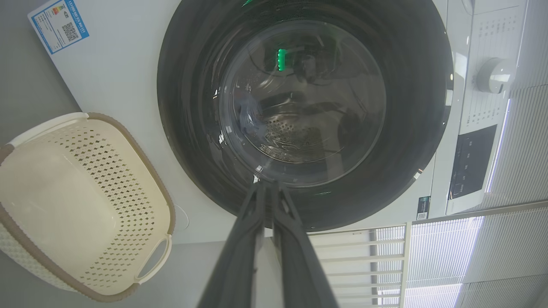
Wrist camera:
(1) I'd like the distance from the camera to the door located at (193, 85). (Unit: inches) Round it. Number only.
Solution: 14
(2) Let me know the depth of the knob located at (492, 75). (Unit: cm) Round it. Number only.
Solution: 31
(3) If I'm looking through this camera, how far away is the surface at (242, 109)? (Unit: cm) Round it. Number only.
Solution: 39
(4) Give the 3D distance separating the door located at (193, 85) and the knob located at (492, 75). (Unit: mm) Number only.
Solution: 490
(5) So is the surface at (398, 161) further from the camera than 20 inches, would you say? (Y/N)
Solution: N.
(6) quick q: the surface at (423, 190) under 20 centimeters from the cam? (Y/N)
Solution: N.
